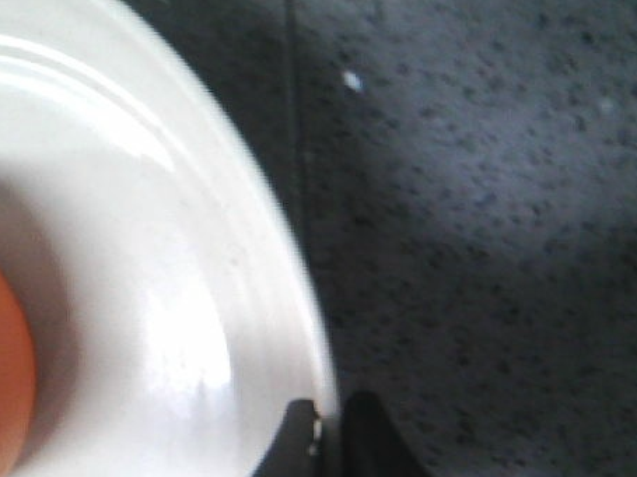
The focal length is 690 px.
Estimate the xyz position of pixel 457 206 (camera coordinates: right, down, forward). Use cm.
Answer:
(3.1, -0.7, 15.3)

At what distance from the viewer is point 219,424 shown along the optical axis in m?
0.160

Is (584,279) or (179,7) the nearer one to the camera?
(584,279)

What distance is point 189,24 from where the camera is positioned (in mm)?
167

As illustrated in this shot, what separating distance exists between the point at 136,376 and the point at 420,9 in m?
0.107

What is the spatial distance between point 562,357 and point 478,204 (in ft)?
0.123

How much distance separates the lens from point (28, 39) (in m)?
0.163

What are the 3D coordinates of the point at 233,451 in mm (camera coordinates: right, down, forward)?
(-20, 49, 159)

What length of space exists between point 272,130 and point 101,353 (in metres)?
0.068

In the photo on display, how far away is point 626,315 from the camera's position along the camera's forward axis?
0.144 m

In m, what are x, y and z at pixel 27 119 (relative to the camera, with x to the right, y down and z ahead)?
(-0.070, -0.029, 0.170)

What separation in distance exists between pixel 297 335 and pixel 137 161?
2.20 inches

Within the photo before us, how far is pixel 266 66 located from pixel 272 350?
2.59 inches

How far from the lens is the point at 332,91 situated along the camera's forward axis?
159 mm

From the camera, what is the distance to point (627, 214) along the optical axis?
143mm

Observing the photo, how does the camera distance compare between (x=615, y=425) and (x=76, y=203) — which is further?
(x=76, y=203)

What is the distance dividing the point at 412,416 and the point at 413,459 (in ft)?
0.228

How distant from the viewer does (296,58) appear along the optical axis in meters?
0.160

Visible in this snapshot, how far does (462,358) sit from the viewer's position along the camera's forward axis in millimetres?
154

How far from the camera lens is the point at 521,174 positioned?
0.488ft
